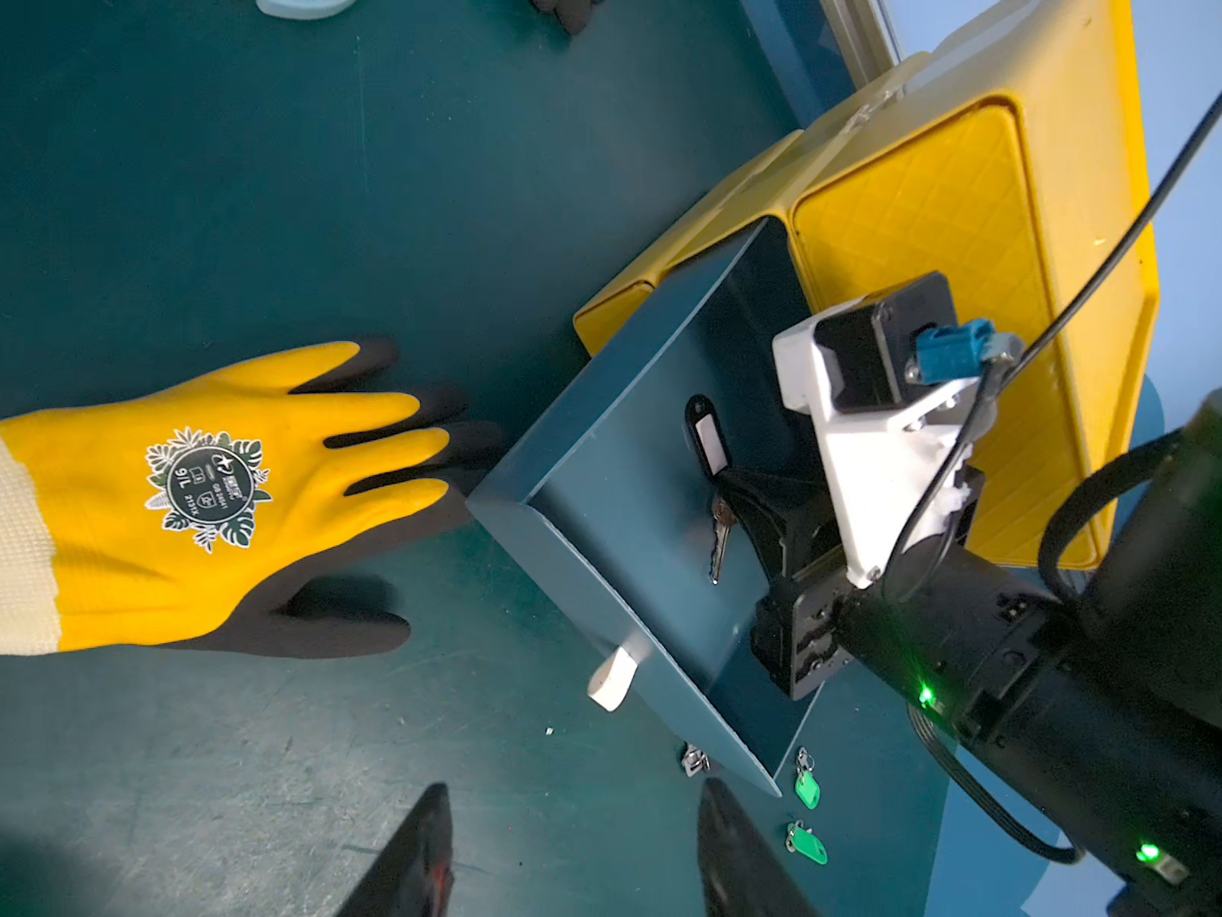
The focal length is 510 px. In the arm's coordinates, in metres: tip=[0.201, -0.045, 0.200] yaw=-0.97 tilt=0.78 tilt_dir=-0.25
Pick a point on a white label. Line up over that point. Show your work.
White label: pixel (708, 438)
Where the gripper would land: (354, 613)
Offset right in the picture ≈ 0.154 m
Offset up in the picture ≈ 0.075 m
Picture right, in the arm's axes = (cos(yaw), sin(yaw)) = (cos(-0.97), sin(-0.97)) = (0.565, -0.825)
Picture up, in the arm's axes = (-sin(yaw), cos(yaw)) = (0.825, 0.565)
Move = offset right × picture right + offset up × picture up = 0.154 × (0.565, -0.825) + 0.075 × (0.825, 0.565) = (0.149, -0.085) m
Goal = tip + move = (0.201, -0.045) + (0.149, -0.085) = (0.350, -0.130) m
Length of the move = √(0.149² + (-0.085)²) = 0.172 m
Lined up already (within 0.02 m)? 0.172 ≥ 0.02, so no
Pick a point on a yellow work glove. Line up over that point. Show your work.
Yellow work glove: pixel (211, 494)
Where the gripper would land: (354, 613)
Offset right in the picture ≈ -0.053 m
Offset up in the picture ≈ 0.051 m
Picture right, in the arm's axes = (cos(yaw), sin(yaw)) = (cos(-0.97), sin(-0.97)) = (0.565, -0.825)
Picture up, in the arm's axes = (-sin(yaw), cos(yaw)) = (0.825, 0.565)
Move = offset right × picture right + offset up × picture up = -0.053 × (0.565, -0.825) + 0.051 × (0.825, 0.565) = (0.012, 0.073) m
Goal = tip + move = (0.201, -0.045) + (0.012, 0.073) = (0.213, 0.028) m
Length of the move = √(0.012² + 0.073²) = 0.074 m
Lined up already (within 0.02 m)? 0.074 ≥ 0.02, so no
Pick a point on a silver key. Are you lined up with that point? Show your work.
Silver key: pixel (720, 540)
Where the gripper would land: (354, 613)
Offset right in the picture ≈ 0.169 m
Offset up in the picture ≈ 0.025 m
Picture right, in the arm's axes = (cos(yaw), sin(yaw)) = (cos(-0.97), sin(-0.97)) = (0.565, -0.825)
Picture up, in the arm's axes = (-sin(yaw), cos(yaw)) = (0.825, 0.565)
Move = offset right × picture right + offset up × picture up = 0.169 × (0.565, -0.825) + 0.025 × (0.825, 0.565) = (0.116, -0.125) m
Goal = tip + move = (0.201, -0.045) + (0.116, -0.125) = (0.317, -0.170) m
Length of the move = √(0.116² + (-0.125)²) = 0.171 m
Lined up (within 0.02 m)? 0.171 ≥ 0.02, so no
